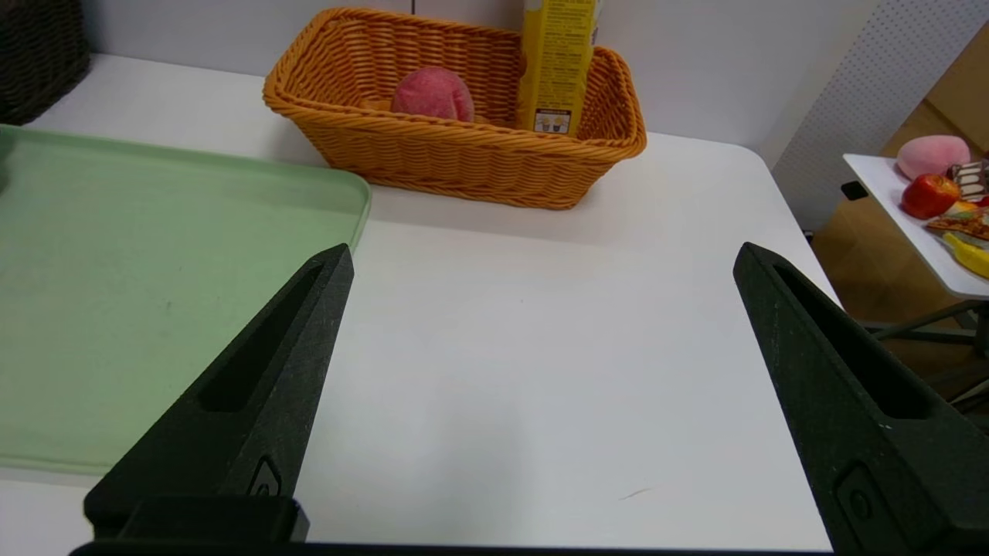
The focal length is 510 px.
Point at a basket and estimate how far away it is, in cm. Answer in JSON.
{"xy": [485, 161], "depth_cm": 39.9}
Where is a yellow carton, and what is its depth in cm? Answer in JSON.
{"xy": [561, 49], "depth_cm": 40.4}
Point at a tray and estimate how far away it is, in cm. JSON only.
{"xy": [159, 236], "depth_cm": 37.1}
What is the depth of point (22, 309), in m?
0.31
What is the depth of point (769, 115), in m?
0.56
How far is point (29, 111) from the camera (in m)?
0.44
